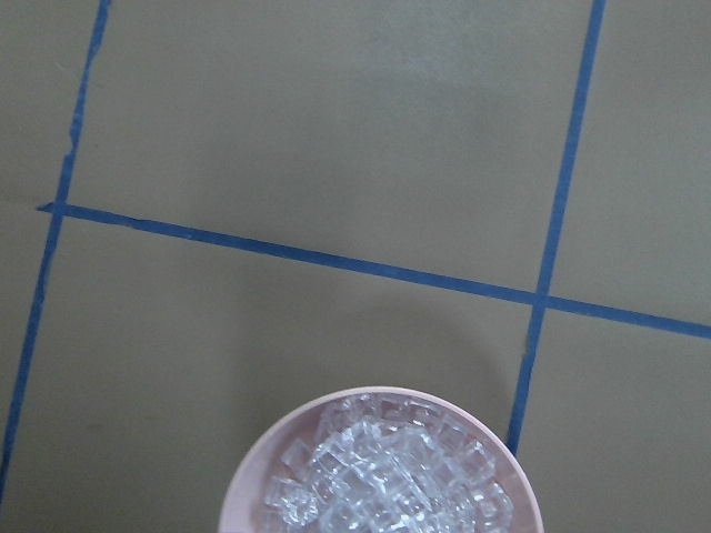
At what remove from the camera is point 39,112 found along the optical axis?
0.43 m

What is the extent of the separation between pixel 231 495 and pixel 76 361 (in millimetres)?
199

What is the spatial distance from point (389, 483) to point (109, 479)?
0.24 metres

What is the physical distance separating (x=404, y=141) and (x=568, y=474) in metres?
0.30

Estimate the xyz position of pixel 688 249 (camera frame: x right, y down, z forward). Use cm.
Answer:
(26.2, -1.2, 40.6)

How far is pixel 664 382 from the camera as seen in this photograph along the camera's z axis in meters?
0.41

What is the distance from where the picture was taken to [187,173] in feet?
1.40

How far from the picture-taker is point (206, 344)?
0.42m

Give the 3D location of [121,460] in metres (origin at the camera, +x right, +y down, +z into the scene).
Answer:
(-0.193, 0.161, 0.422)

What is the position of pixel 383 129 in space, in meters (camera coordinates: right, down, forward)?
(0.022, -0.111, 0.419)

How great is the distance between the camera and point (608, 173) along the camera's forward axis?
0.41 meters

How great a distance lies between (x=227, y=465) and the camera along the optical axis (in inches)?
16.43

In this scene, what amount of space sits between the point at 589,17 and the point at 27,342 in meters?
0.53

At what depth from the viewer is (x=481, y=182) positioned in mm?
414

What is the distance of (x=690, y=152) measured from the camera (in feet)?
1.33

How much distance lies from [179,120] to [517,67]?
0.28 m

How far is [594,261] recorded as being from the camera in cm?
40.9

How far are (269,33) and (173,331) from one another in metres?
0.26
